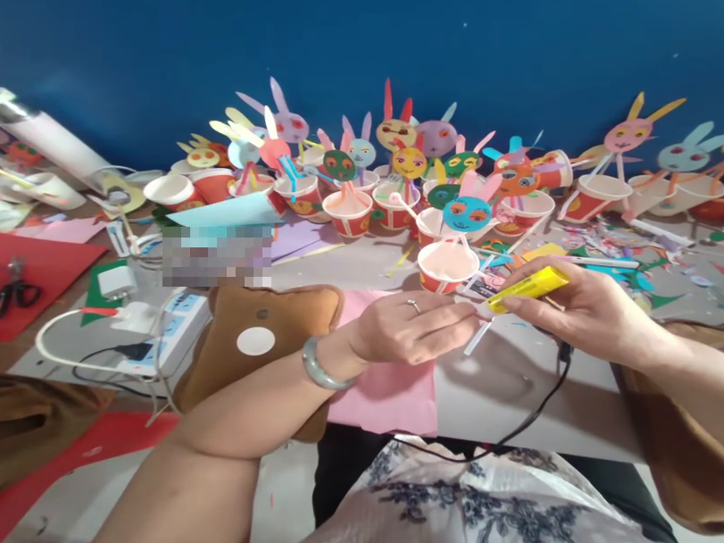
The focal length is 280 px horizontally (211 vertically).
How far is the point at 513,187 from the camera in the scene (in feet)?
1.134

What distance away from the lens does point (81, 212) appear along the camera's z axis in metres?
0.580

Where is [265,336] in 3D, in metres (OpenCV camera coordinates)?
(-0.103, 0.092, 0.322)

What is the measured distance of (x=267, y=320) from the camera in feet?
1.082

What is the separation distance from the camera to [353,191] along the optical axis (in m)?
0.407

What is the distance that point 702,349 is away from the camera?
189 millimetres

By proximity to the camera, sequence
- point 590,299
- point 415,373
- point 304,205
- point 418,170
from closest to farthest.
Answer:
point 590,299, point 415,373, point 418,170, point 304,205

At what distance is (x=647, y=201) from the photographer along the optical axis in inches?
16.21

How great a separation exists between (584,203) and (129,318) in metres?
0.644

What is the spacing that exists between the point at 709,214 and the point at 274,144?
72.0 centimetres

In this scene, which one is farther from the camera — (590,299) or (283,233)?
(283,233)

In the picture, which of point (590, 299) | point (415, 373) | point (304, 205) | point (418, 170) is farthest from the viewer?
point (304, 205)

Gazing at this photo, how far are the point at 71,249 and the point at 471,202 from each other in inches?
26.37

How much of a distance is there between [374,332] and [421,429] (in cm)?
17.6

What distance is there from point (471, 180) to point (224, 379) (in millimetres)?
396

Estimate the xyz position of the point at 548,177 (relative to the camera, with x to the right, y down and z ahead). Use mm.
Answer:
(280, -188, 397)

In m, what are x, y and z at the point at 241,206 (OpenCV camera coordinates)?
(-0.188, -0.138, 0.449)

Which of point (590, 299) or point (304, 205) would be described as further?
point (304, 205)

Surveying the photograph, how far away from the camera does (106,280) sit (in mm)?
452

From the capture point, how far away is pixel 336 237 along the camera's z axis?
48.5cm

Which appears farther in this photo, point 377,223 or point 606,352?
point 377,223

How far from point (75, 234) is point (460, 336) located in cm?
70.0

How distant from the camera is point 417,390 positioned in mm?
330
